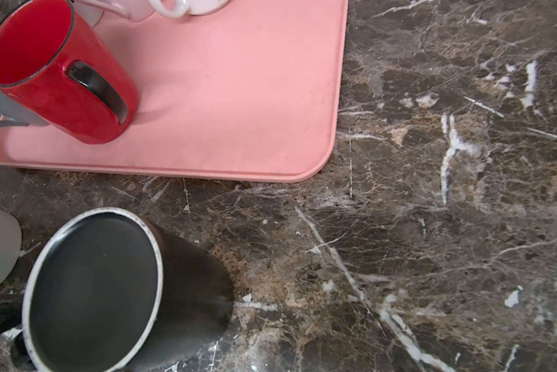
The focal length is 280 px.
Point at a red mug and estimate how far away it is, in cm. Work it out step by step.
Pixel: (86, 81)
Endpoints: (25, 106), (103, 42)
Size in pixels = √((103 - 25)² + (106 - 42)²) = 101 px
Actual size ≈ 8.1 cm
Distance from the camera = focal length × actual size / size in pixels = 280 × 8.1 / 101 = 22.5 cm
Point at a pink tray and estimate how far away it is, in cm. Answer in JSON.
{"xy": [234, 73], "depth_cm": 27.3}
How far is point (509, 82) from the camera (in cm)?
21.1
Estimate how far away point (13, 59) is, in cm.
24.3
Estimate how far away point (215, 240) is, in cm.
23.1
